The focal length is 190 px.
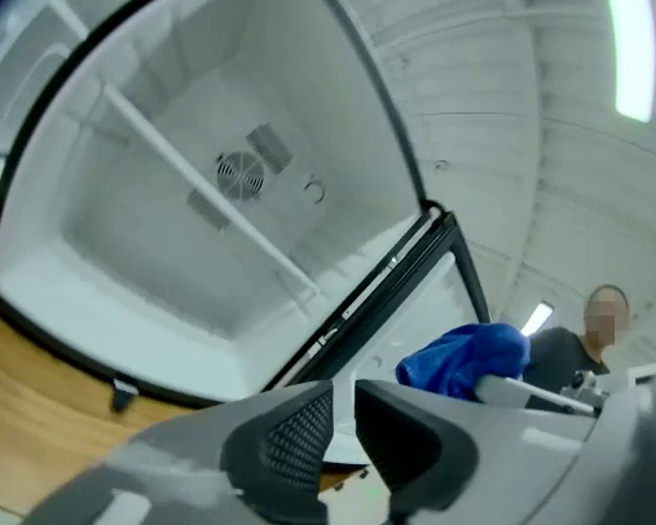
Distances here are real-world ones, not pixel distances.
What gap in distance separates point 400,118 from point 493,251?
10.097ft

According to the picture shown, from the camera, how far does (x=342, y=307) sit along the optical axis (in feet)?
0.925

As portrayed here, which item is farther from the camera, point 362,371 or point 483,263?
point 483,263

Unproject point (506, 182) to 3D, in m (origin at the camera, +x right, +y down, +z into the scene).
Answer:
(1.770, -0.858, 1.478)

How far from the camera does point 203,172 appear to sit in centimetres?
30.3

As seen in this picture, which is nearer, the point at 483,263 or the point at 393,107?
the point at 393,107

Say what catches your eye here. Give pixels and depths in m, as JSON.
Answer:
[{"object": "blue cloth", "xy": [466, 354], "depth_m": 0.121}]

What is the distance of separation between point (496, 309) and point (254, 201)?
4.620 m

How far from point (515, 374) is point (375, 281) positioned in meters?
0.206

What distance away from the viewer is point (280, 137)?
13.49 inches

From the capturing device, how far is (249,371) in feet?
0.979

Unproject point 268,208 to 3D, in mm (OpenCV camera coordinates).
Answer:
(-120, -109, 386)

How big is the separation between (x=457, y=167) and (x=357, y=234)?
2.361 metres

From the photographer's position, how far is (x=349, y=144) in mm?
285

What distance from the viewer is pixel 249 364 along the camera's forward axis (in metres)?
0.308

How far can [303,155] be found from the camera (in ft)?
1.232

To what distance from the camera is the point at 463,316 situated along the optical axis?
0.343 m

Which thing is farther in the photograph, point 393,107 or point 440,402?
point 393,107
